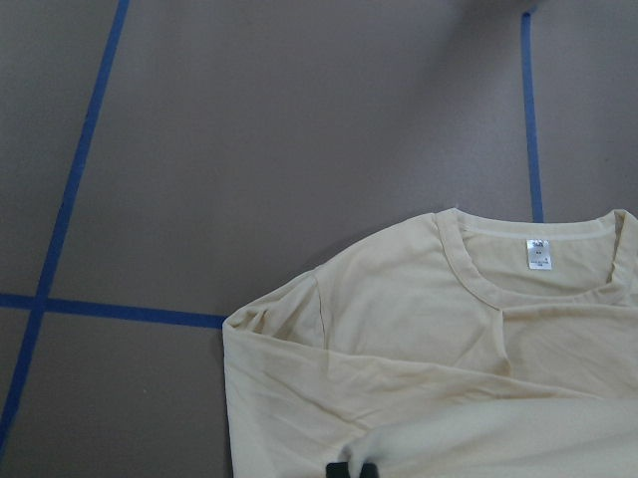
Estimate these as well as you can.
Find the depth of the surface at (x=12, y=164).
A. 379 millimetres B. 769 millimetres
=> A.
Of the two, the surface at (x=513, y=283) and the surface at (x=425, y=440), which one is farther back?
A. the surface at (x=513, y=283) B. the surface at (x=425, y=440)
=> A.
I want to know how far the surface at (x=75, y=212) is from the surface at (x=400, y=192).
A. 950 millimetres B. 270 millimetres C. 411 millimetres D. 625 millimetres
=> B.
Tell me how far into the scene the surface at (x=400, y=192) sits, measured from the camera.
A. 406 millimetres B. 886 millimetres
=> A.
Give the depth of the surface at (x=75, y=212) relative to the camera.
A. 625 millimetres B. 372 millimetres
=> B.
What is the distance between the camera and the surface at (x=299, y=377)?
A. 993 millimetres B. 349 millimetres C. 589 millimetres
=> B.
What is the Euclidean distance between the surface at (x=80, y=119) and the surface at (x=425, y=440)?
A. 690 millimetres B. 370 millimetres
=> B.
